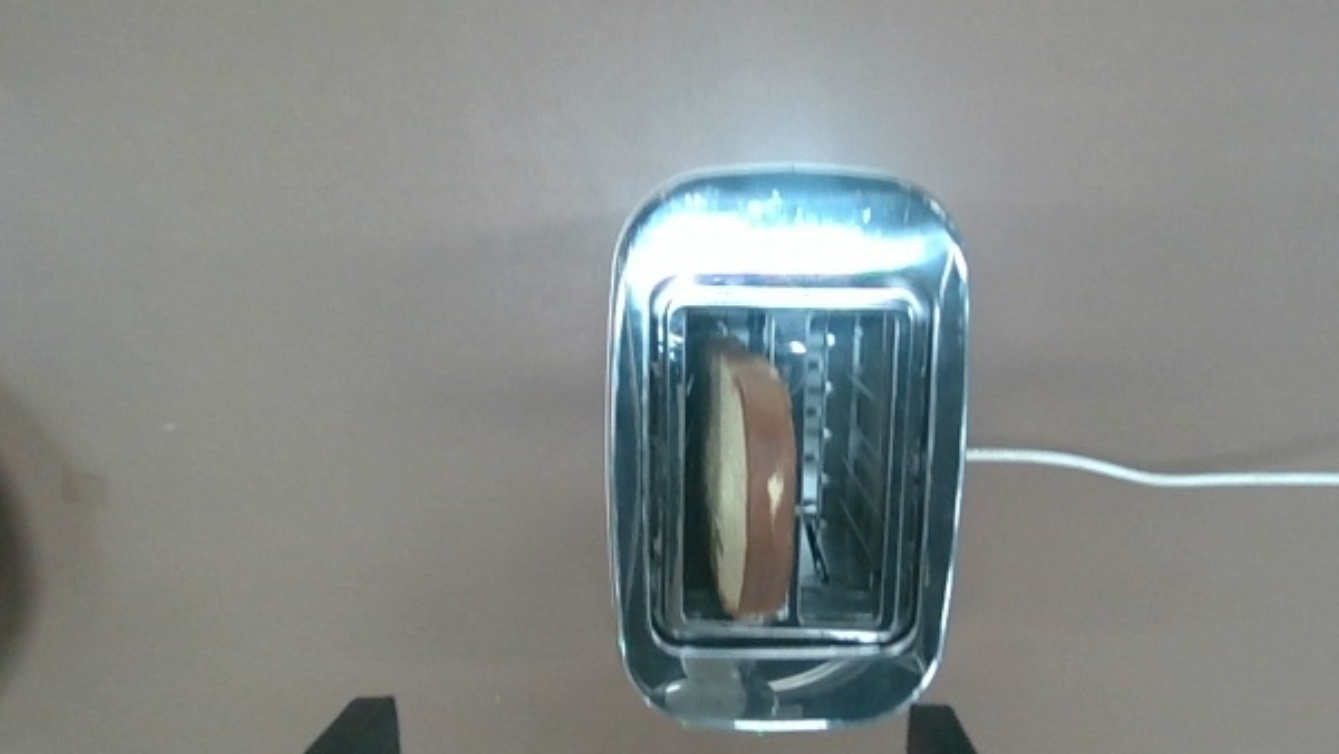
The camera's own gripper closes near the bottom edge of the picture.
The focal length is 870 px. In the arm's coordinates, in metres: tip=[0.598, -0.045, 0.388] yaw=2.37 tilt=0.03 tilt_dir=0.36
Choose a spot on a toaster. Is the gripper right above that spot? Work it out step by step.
Toaster: at (766, 683)
Where the gripper would land: (698, 470)
Gap right in the picture: about 0.029 m
Gap up in the picture: about -0.094 m
Picture right, in the arm's axes = (cos(yaw), sin(yaw)) = (cos(2.37), sin(2.37)) = (-0.717, 0.697)
Picture up, in the arm's axes = (-sin(yaw), cos(yaw)) = (-0.697, -0.717)
Move = gap right * picture right + gap up * picture up = 0.029 * (-0.717, 0.697) + (-0.094) * (-0.697, -0.717) = (0.045, 0.088) m
New position = tip + move = (0.598, -0.045) + (0.045, 0.088) = (0.643, 0.043) m
Length of the move = sqrt(0.045^2 + 0.088^2) = 0.099 m
Lined up (within 0.02 m)? 0.099 >= 0.02, so no
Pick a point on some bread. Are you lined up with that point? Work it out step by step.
Bread: at (746, 491)
Where the gripper would land: (698, 470)
Gap right in the picture: about 0.020 m
Gap up in the picture: about 0.005 m, ignoring height (the point only appears below the landing spot because of the viewpoint)
Picture right, in the arm's axes = (cos(yaw), sin(yaw)) = (cos(2.37), sin(2.37)) = (-0.717, 0.697)
Picture up, in the arm's axes = (-sin(yaw), cos(yaw)) = (-0.697, -0.717)
Move = gap right * picture right + gap up * picture up = 0.020 * (-0.717, 0.697) + 0.005 * (-0.697, -0.717) = (-0.018, 0.010) m
New position = tip + move = (0.598, -0.045) + (-0.018, 0.010) = (0.580, -0.035) m
Length of the move = sqrt((-0.018)^2 + 0.010^2) = 0.021 m
Lined up (within 0.02 m)? 0.021 >= 0.02, so no
